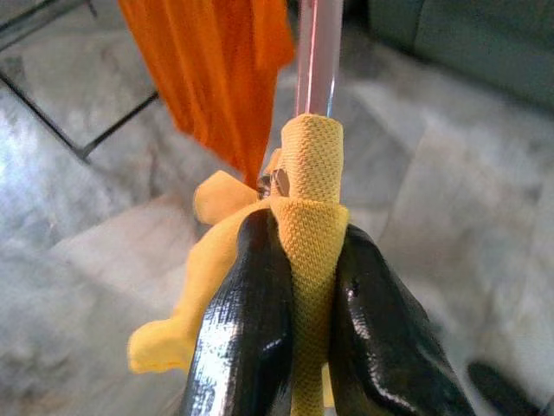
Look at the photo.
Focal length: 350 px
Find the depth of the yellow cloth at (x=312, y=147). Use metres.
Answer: 0.075 metres
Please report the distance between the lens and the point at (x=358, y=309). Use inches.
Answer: 2.4 inches
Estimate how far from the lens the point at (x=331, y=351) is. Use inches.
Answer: 2.7 inches
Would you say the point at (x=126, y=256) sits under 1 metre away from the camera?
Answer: Yes
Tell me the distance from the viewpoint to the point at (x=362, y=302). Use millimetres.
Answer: 61 millimetres
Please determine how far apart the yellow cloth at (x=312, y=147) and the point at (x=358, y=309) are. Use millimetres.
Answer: 34 millimetres
